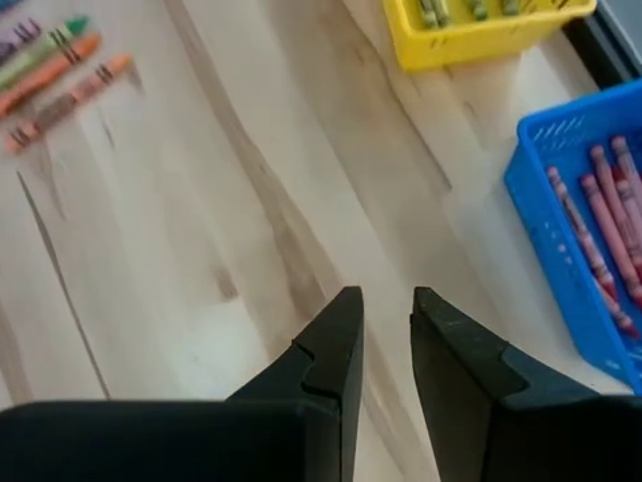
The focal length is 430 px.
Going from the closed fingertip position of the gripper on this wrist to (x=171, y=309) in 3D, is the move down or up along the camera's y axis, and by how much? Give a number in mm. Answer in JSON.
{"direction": "down", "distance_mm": 21}

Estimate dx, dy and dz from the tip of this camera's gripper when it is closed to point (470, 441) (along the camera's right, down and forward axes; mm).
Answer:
(5, 14, -40)

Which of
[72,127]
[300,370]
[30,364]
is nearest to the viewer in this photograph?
[300,370]

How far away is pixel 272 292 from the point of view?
25.5cm

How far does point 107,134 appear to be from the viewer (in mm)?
273

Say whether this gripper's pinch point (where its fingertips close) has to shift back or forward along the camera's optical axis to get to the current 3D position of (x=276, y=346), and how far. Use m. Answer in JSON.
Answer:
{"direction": "forward", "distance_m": 0.141}

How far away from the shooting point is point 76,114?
0.275m

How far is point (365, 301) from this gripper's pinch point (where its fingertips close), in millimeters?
147

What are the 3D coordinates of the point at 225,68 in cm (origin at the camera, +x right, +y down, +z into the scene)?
(-6.0, -11.0, 28.1)

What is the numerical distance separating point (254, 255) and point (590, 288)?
17.9cm

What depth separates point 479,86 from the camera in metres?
0.279

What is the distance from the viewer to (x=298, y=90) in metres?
0.279

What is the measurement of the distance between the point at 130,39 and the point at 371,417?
0.903ft

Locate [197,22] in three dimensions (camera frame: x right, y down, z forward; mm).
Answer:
(-80, -142, 287)

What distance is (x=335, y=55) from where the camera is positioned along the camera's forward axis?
0.929ft

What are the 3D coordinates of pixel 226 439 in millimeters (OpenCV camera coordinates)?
(-7, 16, 35)

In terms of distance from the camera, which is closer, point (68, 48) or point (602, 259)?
point (602, 259)

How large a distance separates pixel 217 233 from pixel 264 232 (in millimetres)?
27

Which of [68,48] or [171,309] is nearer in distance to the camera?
[171,309]

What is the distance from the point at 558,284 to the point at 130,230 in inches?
9.85

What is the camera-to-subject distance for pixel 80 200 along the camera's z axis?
26.5 cm

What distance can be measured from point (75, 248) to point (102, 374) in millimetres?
73

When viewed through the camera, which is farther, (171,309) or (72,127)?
(72,127)

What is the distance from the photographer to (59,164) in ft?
0.884

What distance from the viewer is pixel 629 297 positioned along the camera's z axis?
24.8 centimetres

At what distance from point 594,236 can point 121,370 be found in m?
0.290

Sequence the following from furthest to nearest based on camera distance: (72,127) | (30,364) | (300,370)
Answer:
1. (72,127)
2. (30,364)
3. (300,370)
